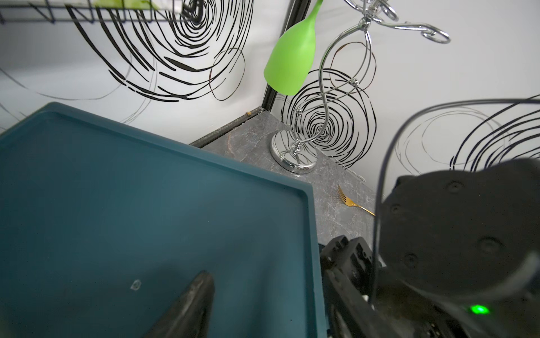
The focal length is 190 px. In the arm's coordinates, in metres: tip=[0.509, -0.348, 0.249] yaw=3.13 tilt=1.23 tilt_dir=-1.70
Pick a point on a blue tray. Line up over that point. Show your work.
Blue tray: at (122, 206)
Going straight down, the gripper lands at: (257, 287)
Gap right in the picture ≈ -0.085 m
Gap up in the picture ≈ 0.034 m
Picture right, in the arm's axes = (cos(yaw), sin(yaw)) = (cos(3.13), sin(3.13)) = (-1.000, 0.012)
Picture up, in the arm's axes = (-sin(yaw), cos(yaw)) = (-0.012, -1.000)
Move = gap right × picture right + gap up × picture up = -0.085 × (-1.000, 0.012) + 0.034 × (-0.012, -1.000) = (0.085, -0.035) m
Target = tip + move = (0.509, -0.348) + (0.085, -0.035) = (0.594, -0.383) m
Distance to move = √(0.085² + (-0.035)²) = 0.092 m
Lined up already (within 0.02 m)? 0.092 ≥ 0.02, so no
